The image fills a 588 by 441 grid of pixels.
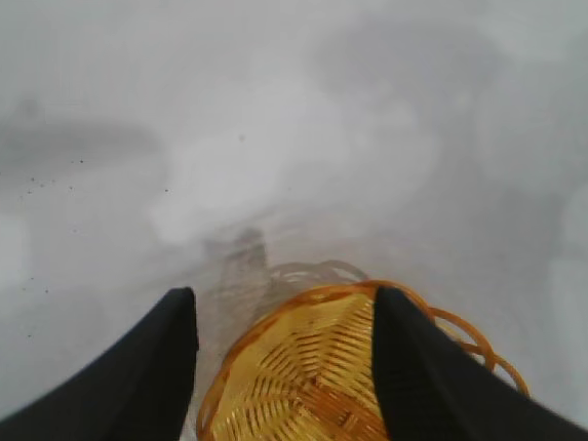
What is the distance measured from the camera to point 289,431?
221 mm

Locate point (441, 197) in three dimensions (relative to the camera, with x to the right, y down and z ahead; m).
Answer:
(0.069, -0.011, 0.250)

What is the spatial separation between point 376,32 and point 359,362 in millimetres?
148

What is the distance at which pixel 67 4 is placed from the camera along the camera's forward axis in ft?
0.70

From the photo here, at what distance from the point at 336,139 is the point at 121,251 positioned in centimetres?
10.5

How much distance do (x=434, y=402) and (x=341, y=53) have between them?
186 mm

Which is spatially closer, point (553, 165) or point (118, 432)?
point (118, 432)

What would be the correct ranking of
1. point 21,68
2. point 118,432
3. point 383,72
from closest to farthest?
point 118,432, point 21,68, point 383,72

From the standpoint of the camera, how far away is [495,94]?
0.26m

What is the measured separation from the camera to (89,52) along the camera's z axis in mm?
215

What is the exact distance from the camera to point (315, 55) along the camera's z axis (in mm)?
236

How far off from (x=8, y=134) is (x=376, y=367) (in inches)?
6.77

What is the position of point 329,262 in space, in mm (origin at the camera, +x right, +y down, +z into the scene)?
(16, 19, 241)

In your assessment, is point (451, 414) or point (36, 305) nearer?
point (451, 414)

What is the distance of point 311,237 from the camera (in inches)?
9.41

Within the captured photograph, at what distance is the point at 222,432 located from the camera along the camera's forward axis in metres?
0.19

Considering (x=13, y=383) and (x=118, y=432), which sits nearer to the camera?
(x=118, y=432)

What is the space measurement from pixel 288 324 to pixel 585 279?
0.517 feet

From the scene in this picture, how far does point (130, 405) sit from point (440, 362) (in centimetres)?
5.0

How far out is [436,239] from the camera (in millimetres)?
250

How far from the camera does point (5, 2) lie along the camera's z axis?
0.21 metres

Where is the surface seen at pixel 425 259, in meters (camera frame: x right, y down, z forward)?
(0.061, 0.018, 0.249)

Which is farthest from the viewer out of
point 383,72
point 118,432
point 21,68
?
point 383,72
